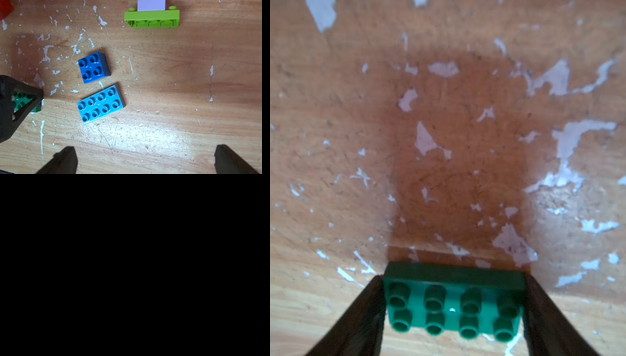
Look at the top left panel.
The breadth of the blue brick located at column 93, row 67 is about 37mm.
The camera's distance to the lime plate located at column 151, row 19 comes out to 168mm.
